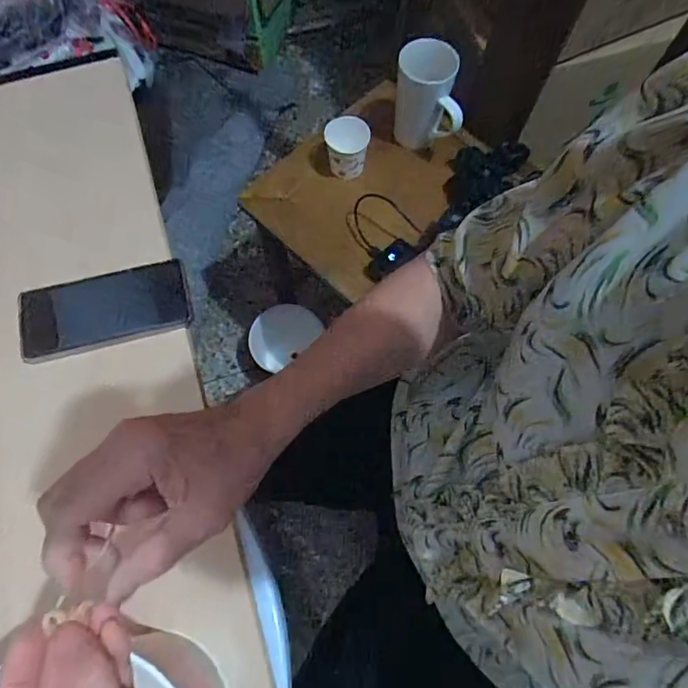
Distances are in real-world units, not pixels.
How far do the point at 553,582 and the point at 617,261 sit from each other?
0.193m

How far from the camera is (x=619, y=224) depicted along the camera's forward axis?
0.836 ft

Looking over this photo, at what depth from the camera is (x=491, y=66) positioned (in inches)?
29.29

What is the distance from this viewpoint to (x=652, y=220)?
0.247 meters

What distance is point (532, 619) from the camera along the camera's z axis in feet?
1.005

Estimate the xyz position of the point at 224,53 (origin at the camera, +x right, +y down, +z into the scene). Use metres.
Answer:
(-0.358, -0.873, 1.473)

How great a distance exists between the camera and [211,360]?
1.174 metres

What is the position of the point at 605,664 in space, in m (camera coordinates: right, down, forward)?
(0.134, 0.164, 0.251)

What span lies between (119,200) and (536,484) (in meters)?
0.758

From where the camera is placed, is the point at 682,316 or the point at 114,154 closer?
the point at 682,316

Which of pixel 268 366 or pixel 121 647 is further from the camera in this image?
pixel 268 366

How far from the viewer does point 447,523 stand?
1.384 ft

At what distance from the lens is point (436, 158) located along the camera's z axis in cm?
85.3

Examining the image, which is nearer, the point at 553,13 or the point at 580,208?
the point at 580,208

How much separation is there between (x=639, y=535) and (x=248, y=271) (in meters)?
1.095

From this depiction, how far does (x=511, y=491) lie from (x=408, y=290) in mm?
169

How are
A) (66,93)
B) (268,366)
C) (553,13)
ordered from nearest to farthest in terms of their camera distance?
(66,93) < (553,13) < (268,366)

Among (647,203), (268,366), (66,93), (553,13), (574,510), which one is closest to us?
(647,203)

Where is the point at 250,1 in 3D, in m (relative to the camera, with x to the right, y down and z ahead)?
(-0.232, -0.854, 1.220)

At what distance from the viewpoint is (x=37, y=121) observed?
26.64 inches

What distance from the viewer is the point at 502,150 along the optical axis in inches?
31.54

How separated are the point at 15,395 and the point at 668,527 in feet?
1.697

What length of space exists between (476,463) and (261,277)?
942mm
